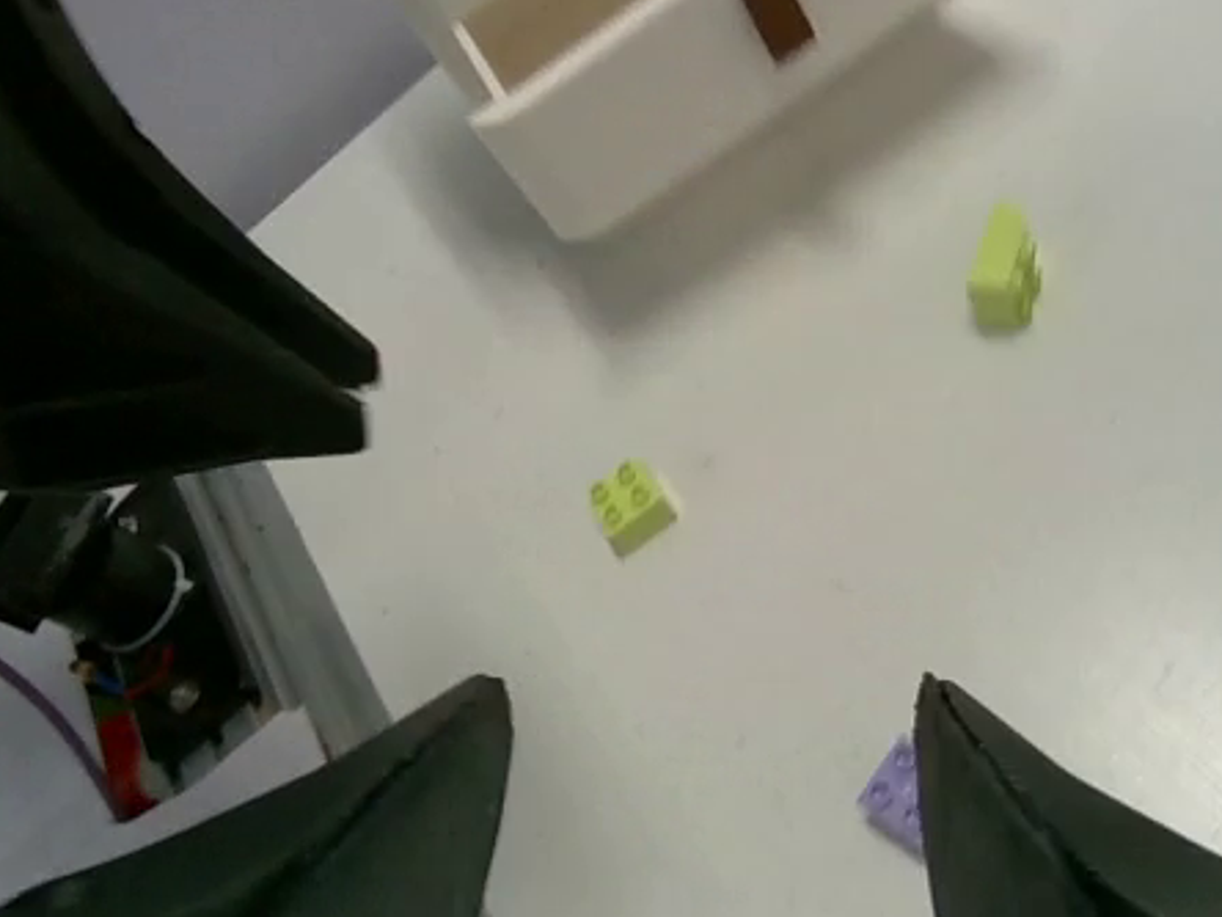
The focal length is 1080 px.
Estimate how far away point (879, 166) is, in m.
0.564
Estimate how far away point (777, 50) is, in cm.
46.3
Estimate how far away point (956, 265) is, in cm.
51.7
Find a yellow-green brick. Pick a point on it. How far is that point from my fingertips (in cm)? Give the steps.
Where the fingertips would meet: pixel (712, 703), depth ~ 14.9 cm
Yellow-green brick: pixel (631, 505), depth ~ 50.8 cm
Ahead = object depth - fingertip depth = 50.8 - 14.9 = 35.9 cm
Right of the fingertips ~ -5.3 cm
Down from the fingertips ~ -5.3 cm
Straight-line distance = sqrt(ahead**2 + right**2 + down**2) = sqrt(35.9**2 + (-5.3)**2 + (-5.3)**2) = 36.7 cm
